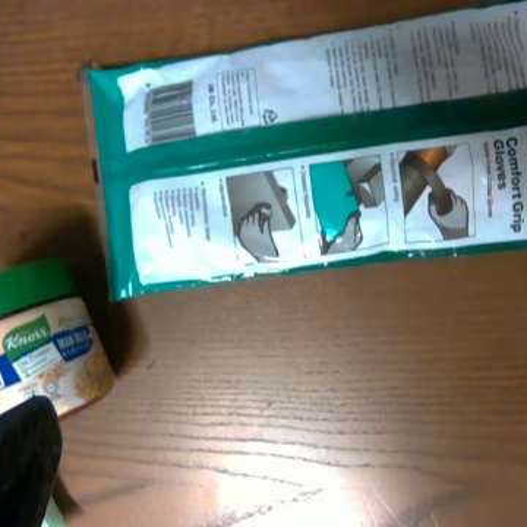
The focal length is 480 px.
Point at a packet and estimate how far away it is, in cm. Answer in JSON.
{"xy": [431, 136], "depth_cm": 25.4}
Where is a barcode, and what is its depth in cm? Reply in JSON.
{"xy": [167, 109], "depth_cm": 27.7}
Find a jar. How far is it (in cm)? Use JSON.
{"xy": [31, 346], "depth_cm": 24.2}
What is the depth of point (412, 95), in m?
0.257
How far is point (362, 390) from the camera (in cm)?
28.1
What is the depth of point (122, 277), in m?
0.285
